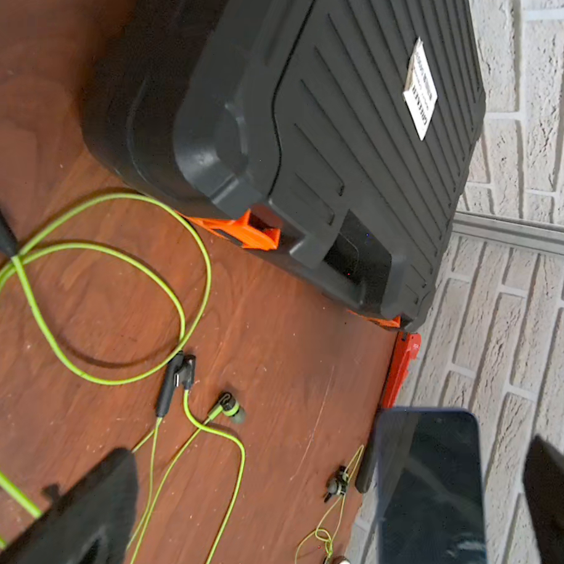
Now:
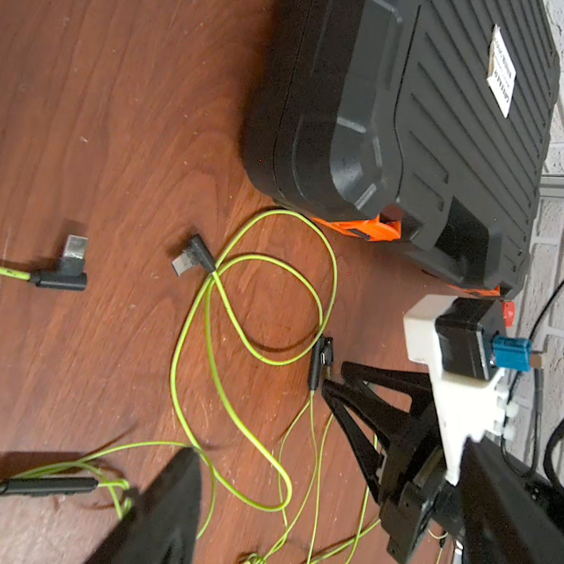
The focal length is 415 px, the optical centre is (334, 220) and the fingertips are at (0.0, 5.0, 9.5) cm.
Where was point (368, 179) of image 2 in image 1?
[227, 167]
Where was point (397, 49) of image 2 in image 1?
[285, 21]
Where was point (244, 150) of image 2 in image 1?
[85, 109]
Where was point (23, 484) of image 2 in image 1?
out of view
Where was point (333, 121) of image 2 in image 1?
[184, 86]
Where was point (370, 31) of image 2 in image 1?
out of view
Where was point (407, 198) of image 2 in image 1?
[283, 201]
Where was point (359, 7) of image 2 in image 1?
out of view
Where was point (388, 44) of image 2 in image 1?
[273, 11]
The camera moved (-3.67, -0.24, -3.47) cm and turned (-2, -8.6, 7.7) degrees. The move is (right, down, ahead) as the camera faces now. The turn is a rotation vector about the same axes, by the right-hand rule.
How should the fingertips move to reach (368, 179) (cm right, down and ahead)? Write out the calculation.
In image 1: (227, 167)
Lens distortion: small
With the camera's turn undone = (227, 167) rotated by (2, 8.6, -7.7) degrees = (284, 164)
Shift in x = 284 - 368 = -84 px
Pixels from centre = 284 - 334 = -50 px
Depth = (focal length * move right - pixels from centre * move ahead) / shift = (415 * (-3.67) - (-50) * (-3.47)) / (-84) = (-1523.05 - 173.5) / (-84) = -1696.55 / (-84) = 20.2 cm
Right of the camera = (x - centre x) * depth / focal length = (368 - 334) * 20.2 / 415 = 1.7 cm
Down from the camera = (y - centre y) * depth / focal length = (179 - 220) * 20.2 / 415 = -2.0 cm
From the fingertips = (right, down, depth) - fingertips = (1.7, -2.0, 20.2) - (0.0, 5.0, 9.5) = (1.7, -7.0, 10.7) cm
Between the fingers? no
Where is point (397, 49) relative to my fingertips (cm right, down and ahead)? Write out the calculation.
In image 1: (285, 21)
Lens distortion: small
With the camera's turn undone = (285, 21) rotated by (2, 8.6, -7.7) degrees = (320, 10)
Shift in x = 320 - 397 = -77 px
Pixels from centre = 320 - 334 = -14 px
Depth = (focal length * move right - pixels from centre * move ahead) / shift = (415 * (-3.67) - (-14) * (-3.47)) / (-77) = (-1523.05 - 48.58) / (-77) = -1571.63 / (-77) = 20.4 cm
Right of the camera ≈ 3.1 cm
Down from the camera ≈ -7.9 cm
From the fingertips = (right, down, depth) - fingertips = (3.1, -7.9, 20.4) - (0.0, 5.0, 9.5) = (3.1, -12.9, 10.9) cm
Between the fingers? no
